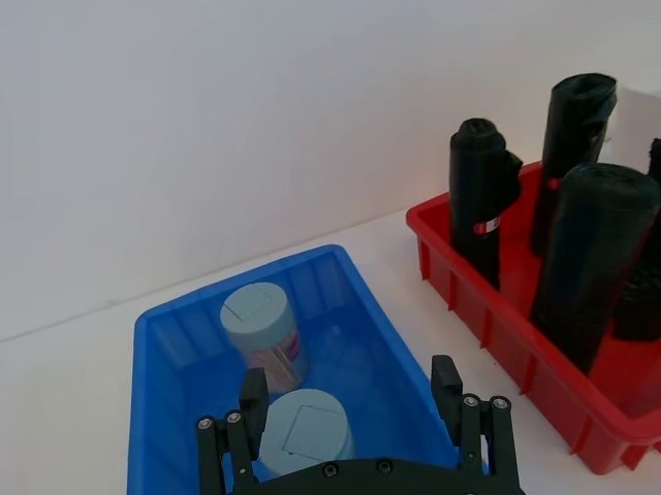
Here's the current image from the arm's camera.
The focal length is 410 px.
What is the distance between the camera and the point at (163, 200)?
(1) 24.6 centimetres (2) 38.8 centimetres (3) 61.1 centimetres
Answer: 2
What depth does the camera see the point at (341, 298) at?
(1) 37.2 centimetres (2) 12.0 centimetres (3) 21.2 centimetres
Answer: 1
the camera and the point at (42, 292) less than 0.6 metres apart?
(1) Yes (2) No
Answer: 1
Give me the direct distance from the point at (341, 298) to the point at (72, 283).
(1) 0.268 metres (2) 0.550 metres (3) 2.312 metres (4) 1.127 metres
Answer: 1
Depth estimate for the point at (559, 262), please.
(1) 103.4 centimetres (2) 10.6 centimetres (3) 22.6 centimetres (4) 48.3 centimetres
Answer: 3
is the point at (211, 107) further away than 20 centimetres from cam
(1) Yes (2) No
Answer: 1
